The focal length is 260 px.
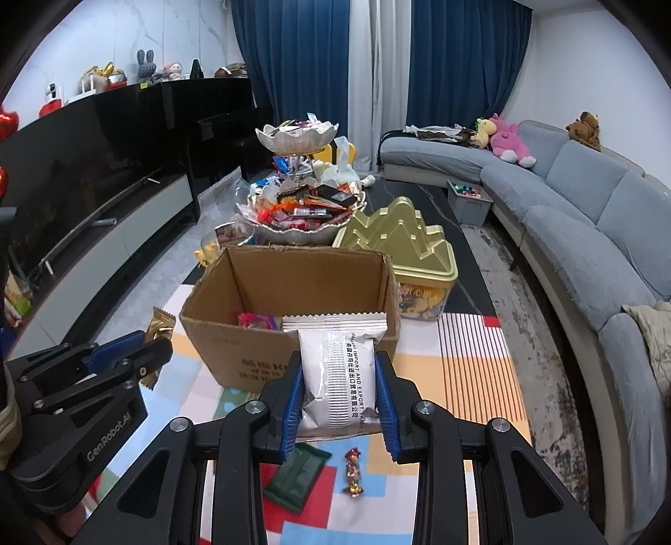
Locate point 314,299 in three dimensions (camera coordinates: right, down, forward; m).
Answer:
(-0.038, 0.017, 0.397)

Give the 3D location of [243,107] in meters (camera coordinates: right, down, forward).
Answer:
(-0.995, -1.871, 2.044)

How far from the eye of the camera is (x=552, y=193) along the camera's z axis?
1.144 m

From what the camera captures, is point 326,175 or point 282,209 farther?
point 326,175

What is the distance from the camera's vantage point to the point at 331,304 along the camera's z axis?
15.75 inches

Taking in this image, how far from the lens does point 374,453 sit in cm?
27.6

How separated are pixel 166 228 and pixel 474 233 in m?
1.957

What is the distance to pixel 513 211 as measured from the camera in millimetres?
1089

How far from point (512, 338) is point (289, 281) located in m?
0.942

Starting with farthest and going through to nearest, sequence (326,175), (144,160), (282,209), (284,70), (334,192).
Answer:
(284,70)
(144,160)
(326,175)
(334,192)
(282,209)

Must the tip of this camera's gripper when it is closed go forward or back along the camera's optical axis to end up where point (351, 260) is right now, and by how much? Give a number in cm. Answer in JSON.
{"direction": "forward", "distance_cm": 21.6}

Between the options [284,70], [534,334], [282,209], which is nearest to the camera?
[282,209]

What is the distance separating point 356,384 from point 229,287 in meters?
0.322

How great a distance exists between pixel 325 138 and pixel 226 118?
5.043 feet

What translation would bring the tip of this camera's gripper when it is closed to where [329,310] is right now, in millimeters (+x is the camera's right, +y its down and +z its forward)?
(-17, -3, 279)

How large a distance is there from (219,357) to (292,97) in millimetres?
2597

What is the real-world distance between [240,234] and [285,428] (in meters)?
0.430

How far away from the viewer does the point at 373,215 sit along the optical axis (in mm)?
401

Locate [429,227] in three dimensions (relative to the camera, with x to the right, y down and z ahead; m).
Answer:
(0.144, -0.098, 0.391)

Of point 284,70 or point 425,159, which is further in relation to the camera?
point 284,70

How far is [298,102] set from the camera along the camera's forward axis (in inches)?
79.13

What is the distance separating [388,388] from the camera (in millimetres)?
84

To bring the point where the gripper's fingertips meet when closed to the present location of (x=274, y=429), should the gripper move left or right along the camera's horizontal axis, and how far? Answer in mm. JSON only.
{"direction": "left", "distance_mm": 20}

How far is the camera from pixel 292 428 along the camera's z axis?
0.074m

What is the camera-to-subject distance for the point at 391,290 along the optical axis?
0.290 meters

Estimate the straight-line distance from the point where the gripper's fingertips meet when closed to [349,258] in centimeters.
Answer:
22.7

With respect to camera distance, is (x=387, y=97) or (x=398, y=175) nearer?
(x=398, y=175)
